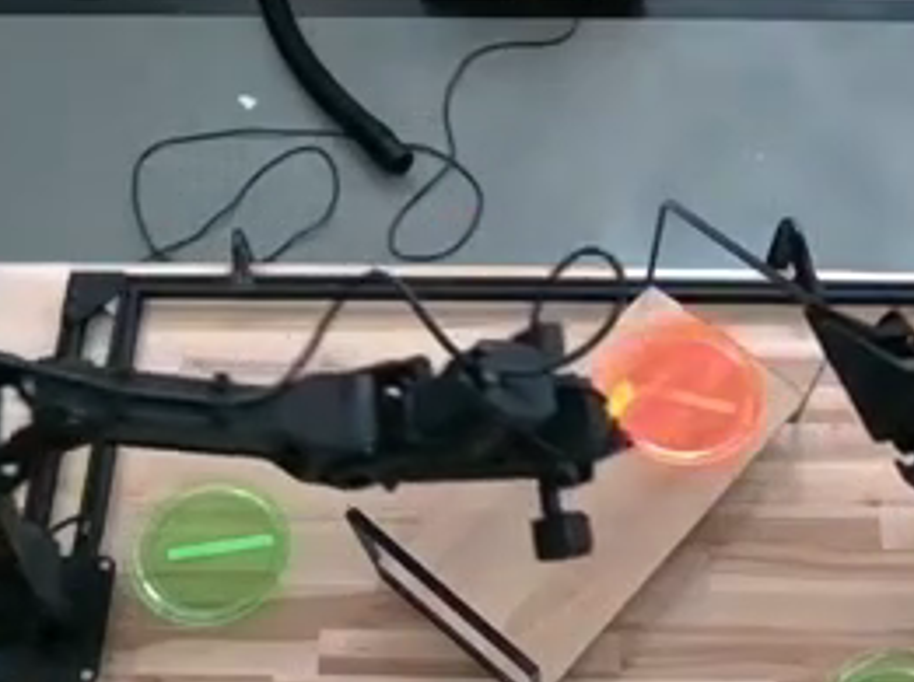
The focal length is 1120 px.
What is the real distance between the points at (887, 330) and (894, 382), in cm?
5.9
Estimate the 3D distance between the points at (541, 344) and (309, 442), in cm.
21.0
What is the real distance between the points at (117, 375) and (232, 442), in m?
0.08
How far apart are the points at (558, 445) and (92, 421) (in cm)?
31.2
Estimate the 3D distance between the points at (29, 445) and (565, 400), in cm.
35.4
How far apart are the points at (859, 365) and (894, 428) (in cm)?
4.4
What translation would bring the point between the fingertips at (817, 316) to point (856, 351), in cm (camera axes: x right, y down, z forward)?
1.9, 2.4, -1.6
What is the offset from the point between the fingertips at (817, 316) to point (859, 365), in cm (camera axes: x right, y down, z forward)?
2.2, 3.2, -1.4
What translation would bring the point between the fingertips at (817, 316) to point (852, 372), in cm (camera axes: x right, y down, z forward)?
1.9, 3.6, -1.2
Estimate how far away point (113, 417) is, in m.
0.68
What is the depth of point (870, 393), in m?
0.70
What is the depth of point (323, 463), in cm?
75.1
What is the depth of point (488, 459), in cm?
80.8
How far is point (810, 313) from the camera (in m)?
0.72
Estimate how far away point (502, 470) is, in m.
0.82
